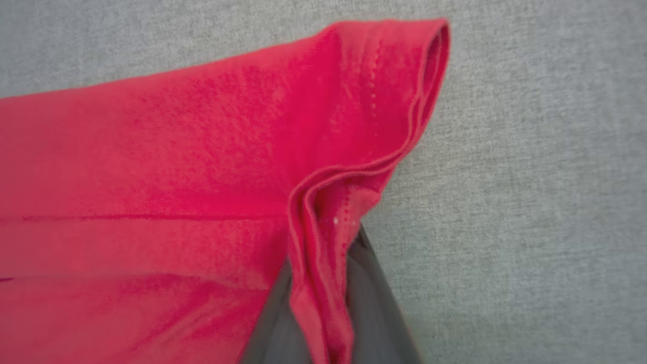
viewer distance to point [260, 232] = 10.4 cm.
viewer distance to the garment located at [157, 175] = 11.1 cm.
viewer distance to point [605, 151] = 10.0 cm.
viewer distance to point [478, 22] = 10.6 cm.
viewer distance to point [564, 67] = 10.2 cm.
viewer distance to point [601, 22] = 10.1 cm.
